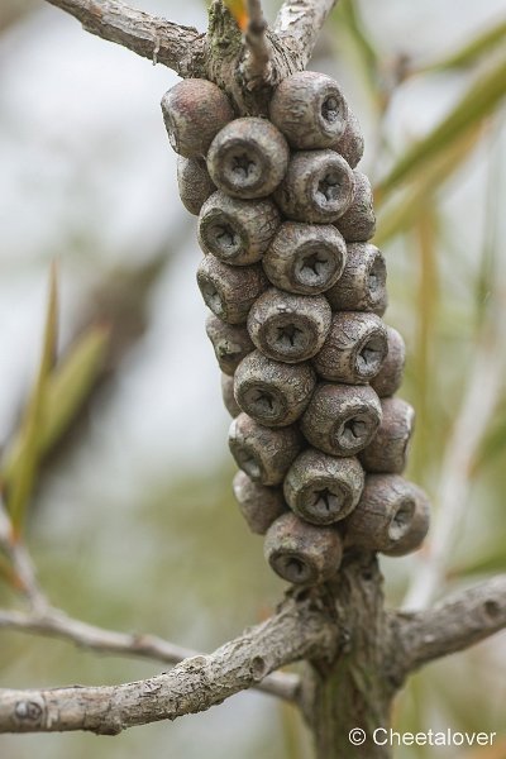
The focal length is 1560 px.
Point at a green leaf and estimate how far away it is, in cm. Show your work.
Pixel: (33, 416)
Edge pixels: (15, 530), (53, 265)
Size in pixels = sqrt((53 - 15)**2 + (530 - 265)**2) = 268 px
Actual size ~ 3.0 cm
Distance from the camera = focal length * actual size / size in pixels = 1560 * 3.0 / 268 = 17.5 cm
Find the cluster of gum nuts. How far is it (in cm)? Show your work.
Pixel: (299, 325)
Edge pixels: (215, 86), (337, 568)
Size in pixels = sqrt((337 - 215)**2 + (568 - 86)**2) = 497 px
Actual size ~ 4.4 cm
Distance from the camera = focal length * actual size / size in pixels = 1560 * 4.4 / 497 = 13.8 cm
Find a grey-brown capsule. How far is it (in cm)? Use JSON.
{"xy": [305, 257], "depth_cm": 13.5}
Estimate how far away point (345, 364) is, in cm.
13.9
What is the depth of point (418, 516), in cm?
15.1
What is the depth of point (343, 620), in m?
0.149
